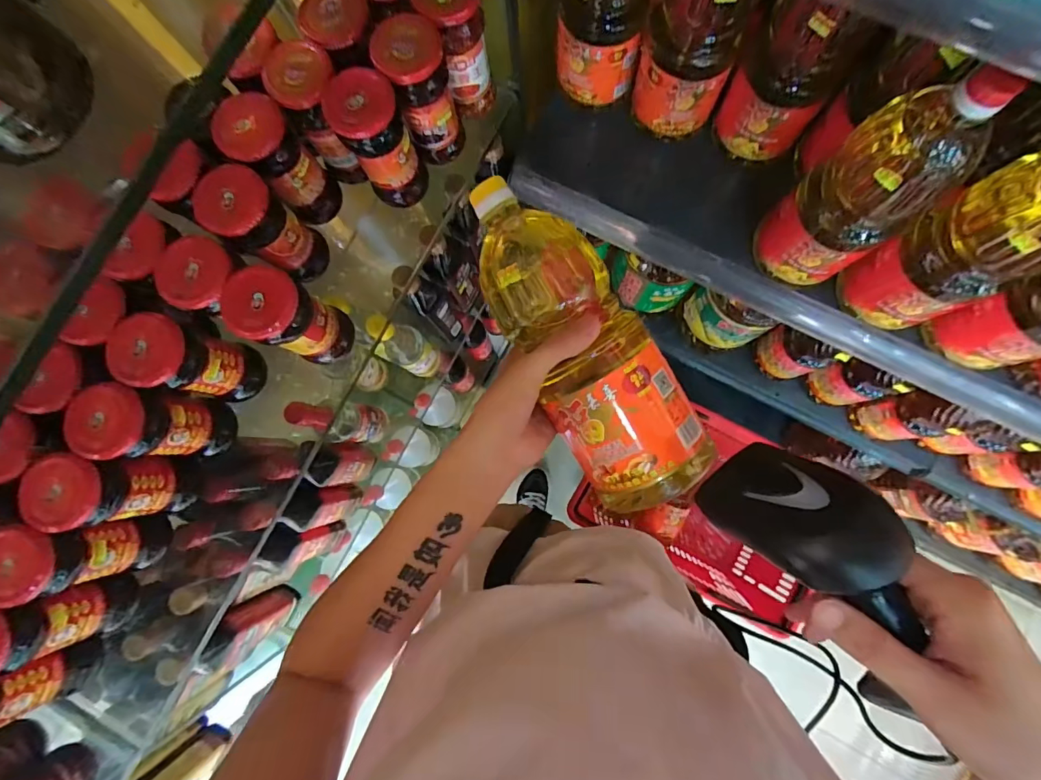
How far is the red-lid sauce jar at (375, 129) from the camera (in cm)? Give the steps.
Opposite edges: (345, 68), (403, 208)
Physical span ≈ 15.5 cm
Apparent span = √((403 - 345)² + (208 - 68)²) = 152 px
Focal length ≈ 460 px
Depth = focal length × physical span / apparent span = 460 × 15.5 / 152 = 46.9 cm
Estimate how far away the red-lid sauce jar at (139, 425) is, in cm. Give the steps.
Opposite edges: (61, 424), (236, 416)
Physical span ≈ 17.0 cm
Apparent span = √((236 - 61)² + (424 - 416)²) = 175 px
Depth = focal length × physical span / apparent span = 460 × 17.0 / 175 = 44.7 cm
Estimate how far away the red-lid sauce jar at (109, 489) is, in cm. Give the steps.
Opposite edges: (15, 492), (200, 492)
Physical span ≈ 17.7 cm
Apparent span = 200 - 15 = 185 px
Depth = focal length × physical span / apparent span = 460 × 17.7 / 185 = 44.0 cm
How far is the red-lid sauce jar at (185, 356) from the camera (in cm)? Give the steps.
Opposite edges: (105, 344), (266, 367)
Physical span ≈ 16.0 cm
Apparent span = √((266 - 105)² + (367 - 344)²) = 163 px
Depth = focal length × physical span / apparent span = 460 × 16.0 / 163 = 45.2 cm
